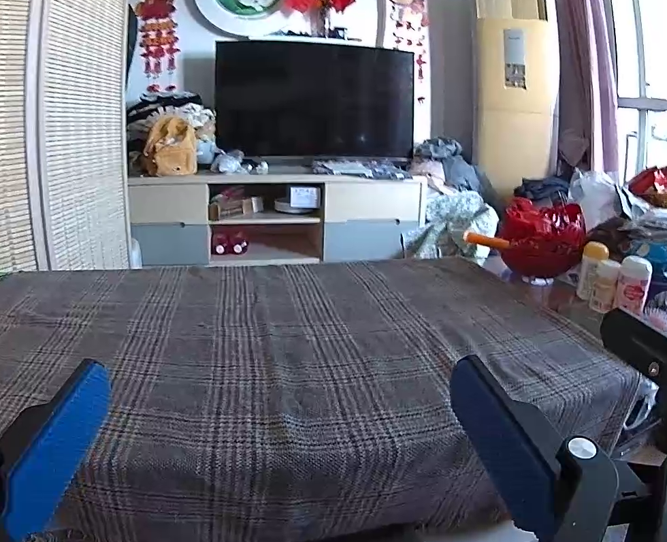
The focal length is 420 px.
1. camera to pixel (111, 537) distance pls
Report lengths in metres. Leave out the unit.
0.306
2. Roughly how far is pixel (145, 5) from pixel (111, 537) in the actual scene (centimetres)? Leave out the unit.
235.7
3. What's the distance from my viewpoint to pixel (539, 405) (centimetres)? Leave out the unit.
39.1
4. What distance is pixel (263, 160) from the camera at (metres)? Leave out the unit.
2.016
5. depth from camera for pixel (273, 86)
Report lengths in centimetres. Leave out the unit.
194.4
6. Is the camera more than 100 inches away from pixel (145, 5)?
no
